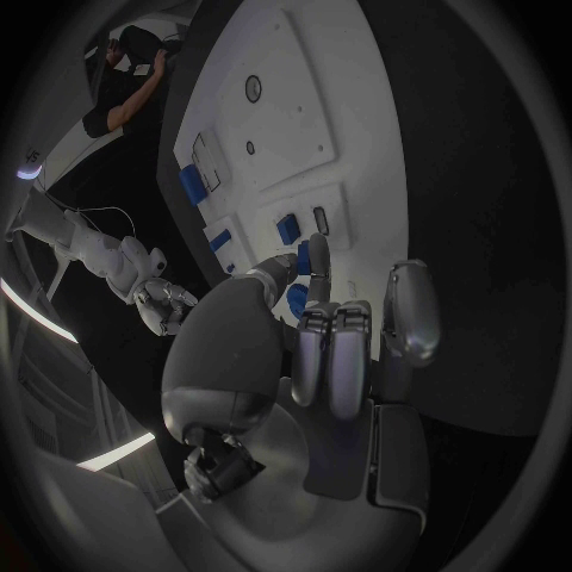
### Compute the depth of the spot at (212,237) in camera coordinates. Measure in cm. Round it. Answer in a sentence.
By my estimate, the spot at (212,237) is 33 centimeters from the camera.

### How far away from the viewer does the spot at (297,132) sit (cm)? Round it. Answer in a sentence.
The spot at (297,132) sits 11 centimeters from the camera.

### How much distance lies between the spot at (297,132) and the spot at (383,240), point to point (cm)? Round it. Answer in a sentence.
The estimated distance from the spot at (383,240) to the spot at (297,132) is 10 centimeters.

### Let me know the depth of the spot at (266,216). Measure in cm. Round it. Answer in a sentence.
The distance between the lens and the spot at (266,216) is 20 centimeters.

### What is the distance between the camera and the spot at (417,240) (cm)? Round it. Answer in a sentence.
The spot at (417,240) is at a depth of 11 centimeters.

